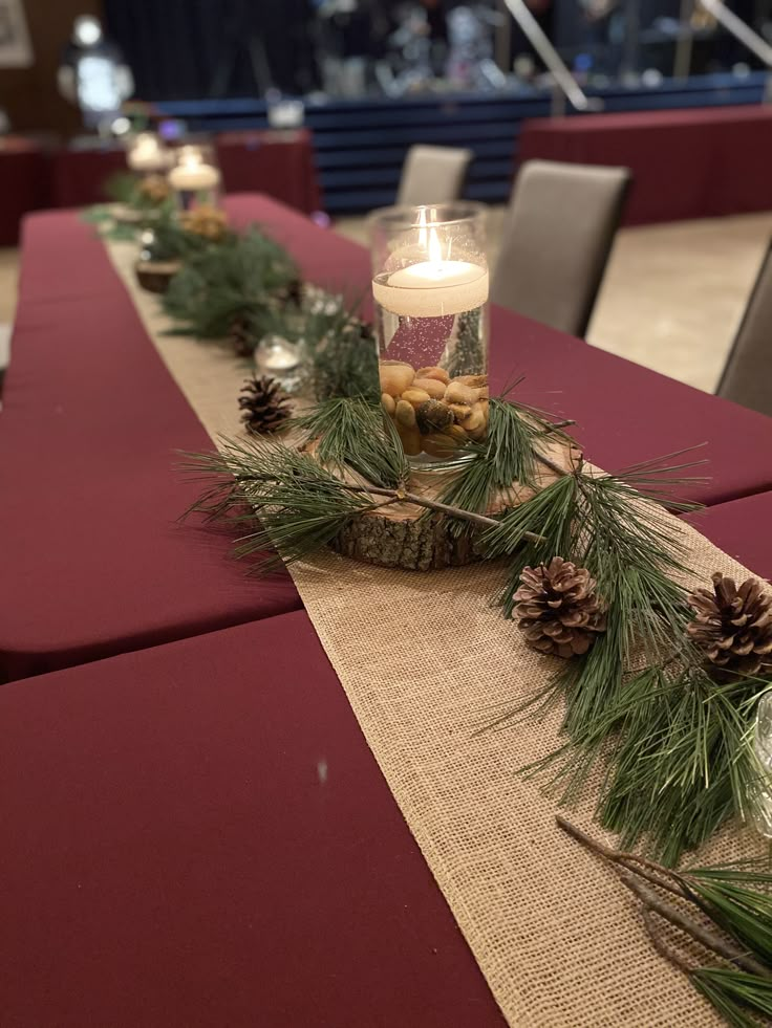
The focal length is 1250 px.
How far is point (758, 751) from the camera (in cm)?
71.1
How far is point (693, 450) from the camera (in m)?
1.053
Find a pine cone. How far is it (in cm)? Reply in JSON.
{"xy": [559, 608], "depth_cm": 79.9}
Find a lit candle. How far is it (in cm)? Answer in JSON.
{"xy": [433, 286], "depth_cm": 88.9}
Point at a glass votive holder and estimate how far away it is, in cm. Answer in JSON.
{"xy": [432, 324], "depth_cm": 89.9}
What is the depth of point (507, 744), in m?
0.758
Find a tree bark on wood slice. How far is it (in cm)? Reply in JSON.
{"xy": [428, 528], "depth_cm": 88.2}
